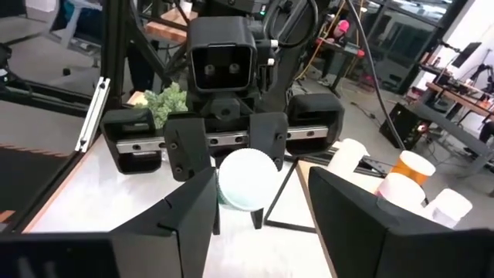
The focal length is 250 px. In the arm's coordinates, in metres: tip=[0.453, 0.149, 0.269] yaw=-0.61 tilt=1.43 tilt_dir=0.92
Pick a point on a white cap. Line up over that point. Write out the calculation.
White cap: pixel (246, 179)
Going straight down, the gripper lands at: (269, 180)
Offset right in the picture ≈ -0.011 m
Offset up in the picture ≈ -0.004 m
Picture right, in the arm's axes = (cos(yaw), sin(yaw)) = (cos(-0.61), sin(-0.61)) = (0.820, -0.573)
Picture up, in the arm's axes = (-sin(yaw), cos(yaw)) = (0.573, 0.820)
Move = offset right × picture right + offset up × picture up = -0.011 × (0.820, -0.573) + (-0.004) × (0.573, 0.820) = (-0.011, 0.003) m
Goal = tip + move = (0.453, 0.149) + (-0.011, 0.003) = (0.442, 0.152) m
Length of the move = √((-0.011)² + 0.003²) = 0.011 m
Lined up already (within 0.02 m)? 0.011 < 0.02, so yes
